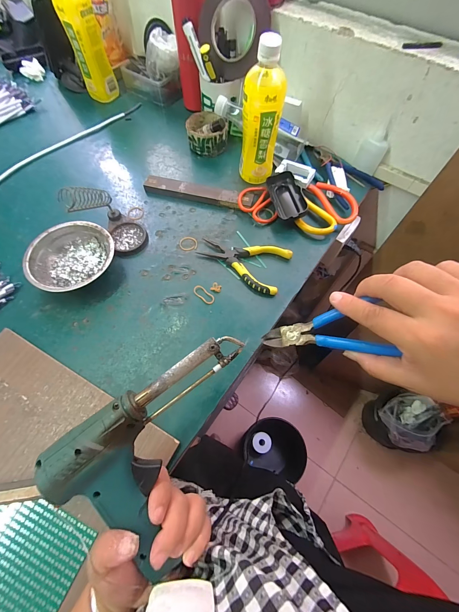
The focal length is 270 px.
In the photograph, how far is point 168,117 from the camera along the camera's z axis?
0.616m

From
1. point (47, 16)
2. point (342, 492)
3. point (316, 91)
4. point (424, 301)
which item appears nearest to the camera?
point (424, 301)

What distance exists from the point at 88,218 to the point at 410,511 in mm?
1208

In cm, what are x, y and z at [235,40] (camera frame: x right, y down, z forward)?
(1.1, -49.2, 49.4)

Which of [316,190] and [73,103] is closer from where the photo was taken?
[316,190]

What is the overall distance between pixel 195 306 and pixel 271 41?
0.364 meters

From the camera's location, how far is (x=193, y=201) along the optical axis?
19.59 inches

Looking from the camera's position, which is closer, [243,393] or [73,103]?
[73,103]

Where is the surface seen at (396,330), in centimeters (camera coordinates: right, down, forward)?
(11.9, 1.7, 19.0)

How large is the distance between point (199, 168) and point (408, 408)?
35.06 inches

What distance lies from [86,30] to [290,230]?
0.547m

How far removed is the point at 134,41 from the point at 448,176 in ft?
2.454

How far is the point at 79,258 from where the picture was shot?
419mm

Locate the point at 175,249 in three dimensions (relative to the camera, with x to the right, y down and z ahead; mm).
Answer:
(-92, -96, 451)

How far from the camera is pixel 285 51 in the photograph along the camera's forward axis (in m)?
0.475

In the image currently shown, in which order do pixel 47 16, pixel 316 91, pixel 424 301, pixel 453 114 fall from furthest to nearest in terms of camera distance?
pixel 47 16
pixel 316 91
pixel 453 114
pixel 424 301

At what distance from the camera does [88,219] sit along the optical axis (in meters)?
0.497

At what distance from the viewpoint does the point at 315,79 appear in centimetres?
48.3

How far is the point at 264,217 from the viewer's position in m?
0.490

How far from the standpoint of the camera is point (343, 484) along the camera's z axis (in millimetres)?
890

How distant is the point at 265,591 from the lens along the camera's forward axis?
0.600 ft

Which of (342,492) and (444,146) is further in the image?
(342,492)

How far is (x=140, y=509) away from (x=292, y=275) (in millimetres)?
352
